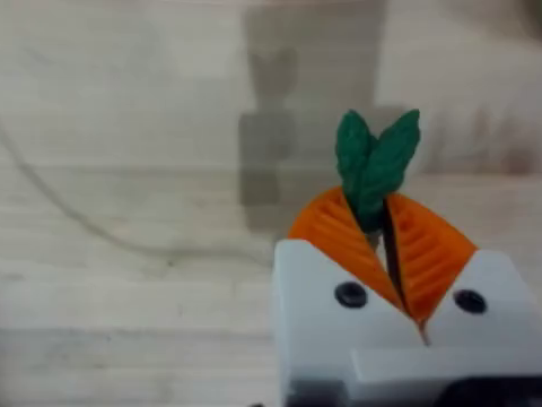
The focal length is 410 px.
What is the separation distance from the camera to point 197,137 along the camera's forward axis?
26.7 cm

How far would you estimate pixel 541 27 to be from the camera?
248mm

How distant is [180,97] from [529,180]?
243mm

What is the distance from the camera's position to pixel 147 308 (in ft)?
1.03

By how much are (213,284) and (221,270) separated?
13 mm

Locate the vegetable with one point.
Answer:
[376,158]

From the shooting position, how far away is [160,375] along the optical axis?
0.34 metres

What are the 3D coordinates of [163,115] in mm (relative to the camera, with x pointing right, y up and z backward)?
(-69, 56, -261)

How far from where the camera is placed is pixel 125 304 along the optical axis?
0.31 m

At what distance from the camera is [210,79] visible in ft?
0.83

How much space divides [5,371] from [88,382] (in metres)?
0.07

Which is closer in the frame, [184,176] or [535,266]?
[184,176]

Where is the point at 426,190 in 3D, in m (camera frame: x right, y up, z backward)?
(0.108, 0.009, -0.289)

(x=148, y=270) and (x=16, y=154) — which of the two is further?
(x=148, y=270)

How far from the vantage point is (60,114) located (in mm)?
259

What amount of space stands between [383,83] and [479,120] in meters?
0.07

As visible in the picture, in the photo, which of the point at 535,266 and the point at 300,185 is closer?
the point at 300,185

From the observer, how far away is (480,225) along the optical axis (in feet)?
0.99
